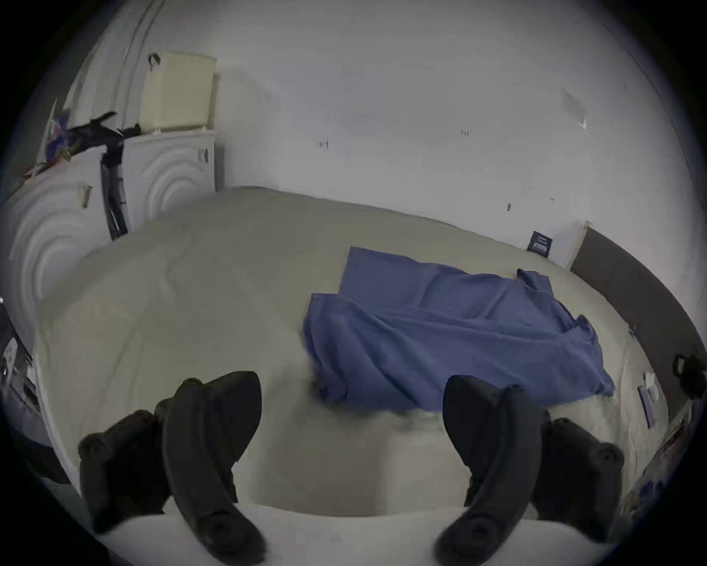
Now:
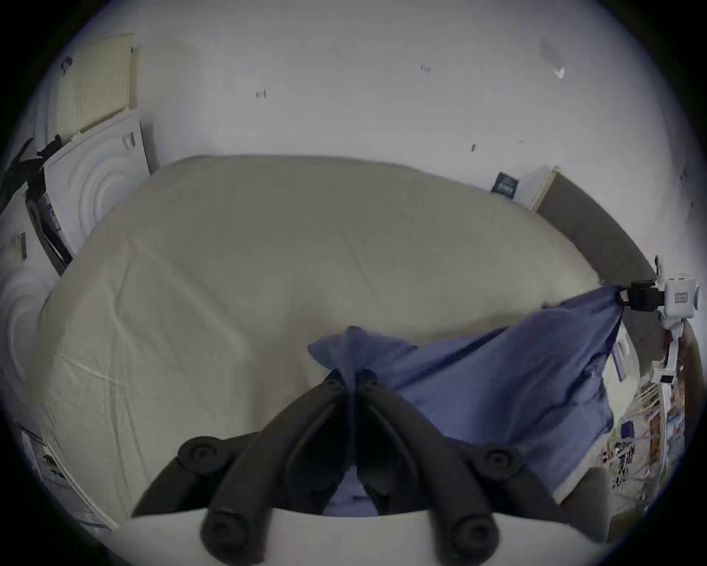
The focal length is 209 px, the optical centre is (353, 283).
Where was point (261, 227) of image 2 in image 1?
[315, 246]
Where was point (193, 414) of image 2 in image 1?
[209, 372]
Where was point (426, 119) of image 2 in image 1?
[466, 179]
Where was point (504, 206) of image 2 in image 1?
[536, 262]
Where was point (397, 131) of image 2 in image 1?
[439, 189]
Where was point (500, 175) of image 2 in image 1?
[535, 234]
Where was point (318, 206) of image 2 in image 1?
[367, 240]
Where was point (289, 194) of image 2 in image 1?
[341, 228]
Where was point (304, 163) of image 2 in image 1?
[356, 209]
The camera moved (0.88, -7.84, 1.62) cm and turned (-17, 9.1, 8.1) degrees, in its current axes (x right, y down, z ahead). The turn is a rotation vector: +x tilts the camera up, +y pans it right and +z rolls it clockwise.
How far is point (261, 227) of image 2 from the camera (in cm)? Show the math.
In image 1: (315, 246)
Lens distortion: too large to triangulate
Depth ≈ 36.3 cm
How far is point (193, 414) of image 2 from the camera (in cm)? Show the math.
In image 1: (209, 372)
Lens distortion: too large to triangulate
Depth ≈ 15.3 cm
